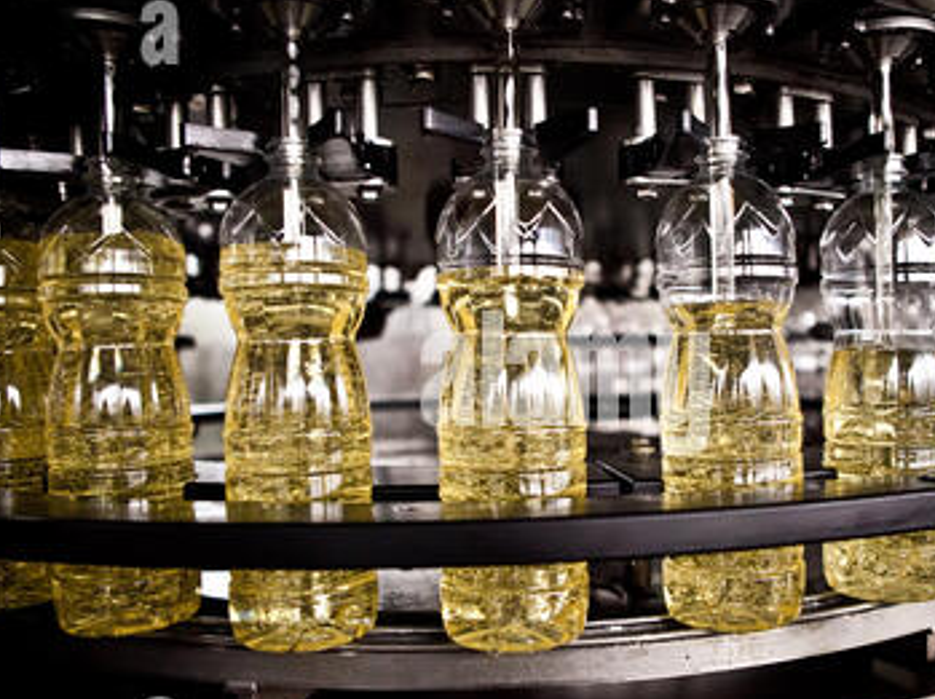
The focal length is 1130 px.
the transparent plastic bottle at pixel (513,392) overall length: 29 cm
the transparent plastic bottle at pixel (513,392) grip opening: 7 cm
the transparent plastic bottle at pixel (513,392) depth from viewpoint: 61 cm
